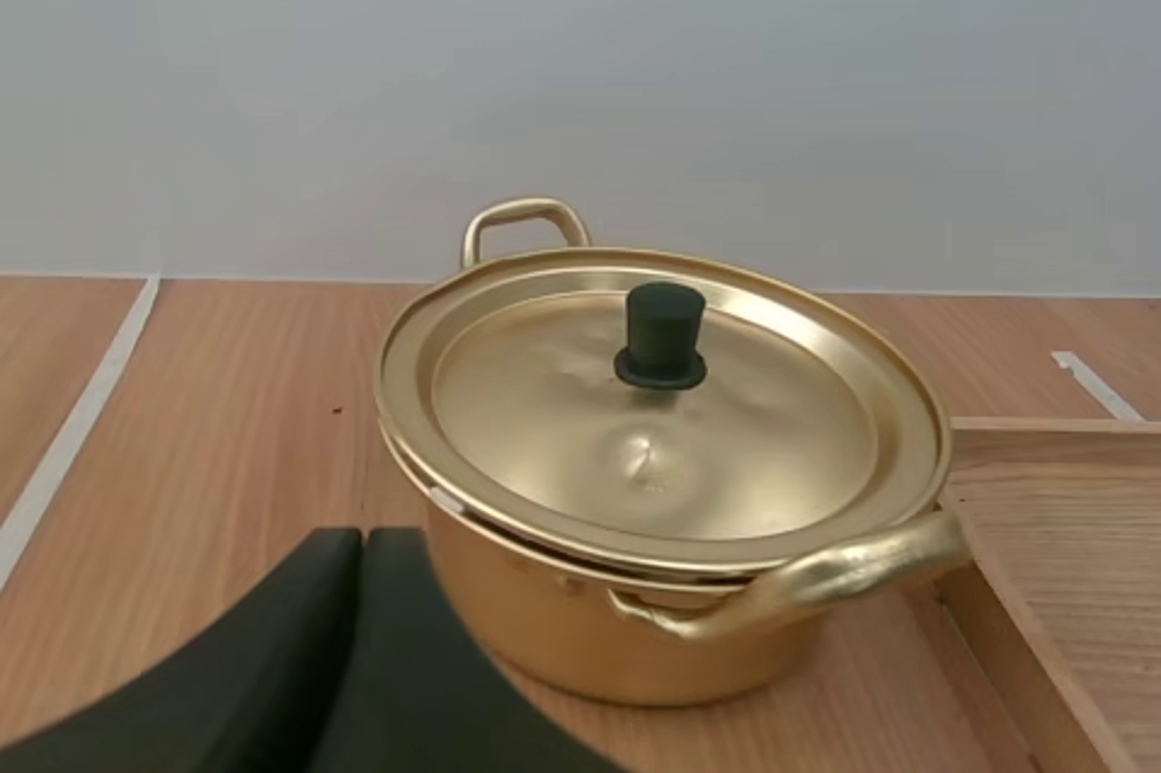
Would placing the black knob require less free space than placing the pot near column 670, row 456?
Yes.
Which of the pot near column 670, row 456 or the black knob could be photographed in full against the smaller backdrop?
The black knob.
If this photo were printed and then turned round through a full circle, which side would the wooden tray near column 1089, row 609 be on, left or right?
Right.
